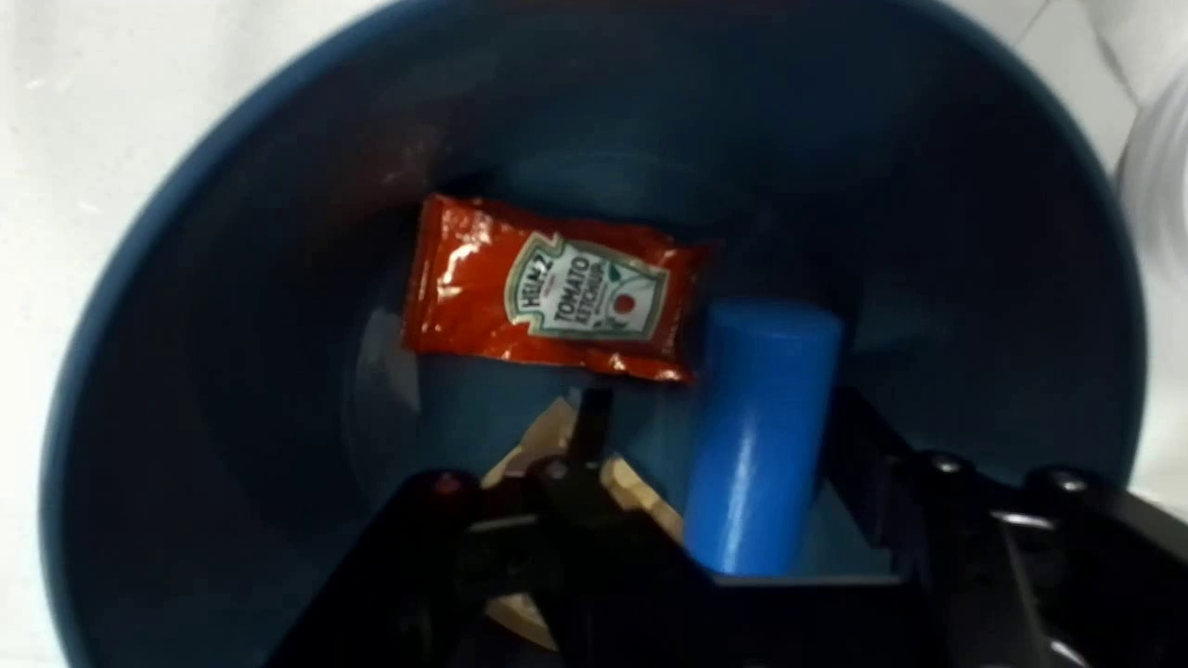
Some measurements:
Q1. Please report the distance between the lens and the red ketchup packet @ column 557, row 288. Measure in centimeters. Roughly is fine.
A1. 14

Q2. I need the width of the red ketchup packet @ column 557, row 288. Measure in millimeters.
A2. 33

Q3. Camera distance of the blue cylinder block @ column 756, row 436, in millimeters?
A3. 149

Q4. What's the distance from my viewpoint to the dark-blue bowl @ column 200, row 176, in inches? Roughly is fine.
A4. 3

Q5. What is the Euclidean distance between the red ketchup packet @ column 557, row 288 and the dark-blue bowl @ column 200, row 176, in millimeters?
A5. 77

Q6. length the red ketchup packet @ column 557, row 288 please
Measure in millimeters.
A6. 60

